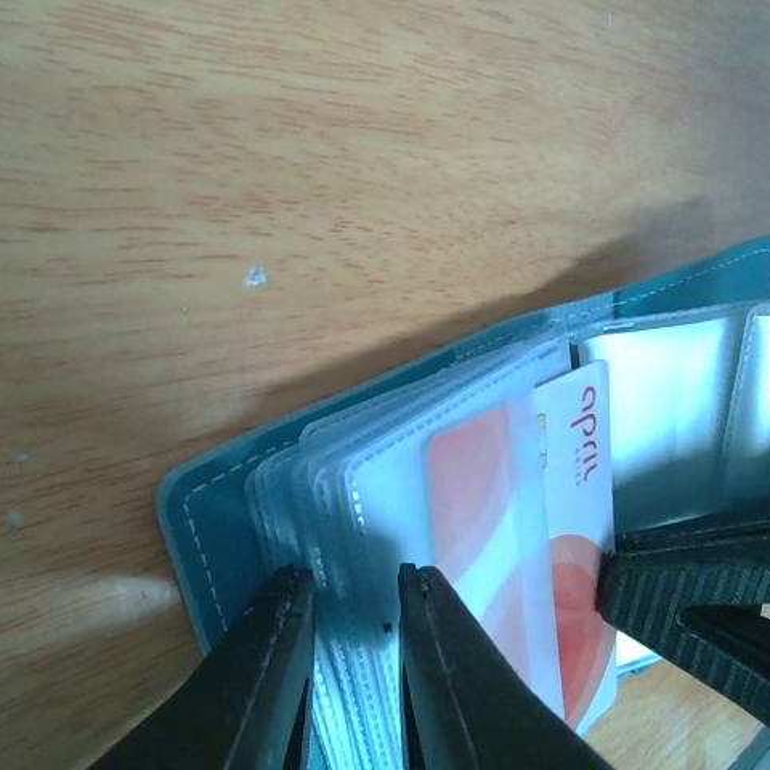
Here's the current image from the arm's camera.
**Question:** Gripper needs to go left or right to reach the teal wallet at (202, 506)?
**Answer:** left

